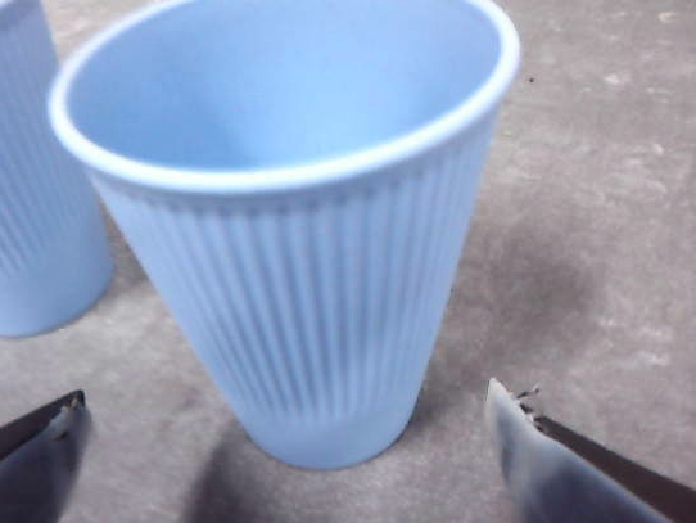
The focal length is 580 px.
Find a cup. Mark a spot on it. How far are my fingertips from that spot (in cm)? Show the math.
Where the fingertips would meet: at (294, 407), depth ≈ 13.4 cm
Cup: at (280, 144), depth ≈ 15.4 cm
Ahead = object depth - fingertip depth = 15.4 - 13.4 = 2.0 cm
Right of the fingertips ≈ -0.4 cm
Down from the fingertips ≈ -6.6 cm
Distance = sqrt(ahead^2 + right^2 + down^2) = sqrt(2.0^2 + (-0.4)^2 + (-6.6)^2) = 6.9 cm
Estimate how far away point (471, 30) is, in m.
0.11
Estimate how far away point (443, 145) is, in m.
0.08
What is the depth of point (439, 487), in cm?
15.4
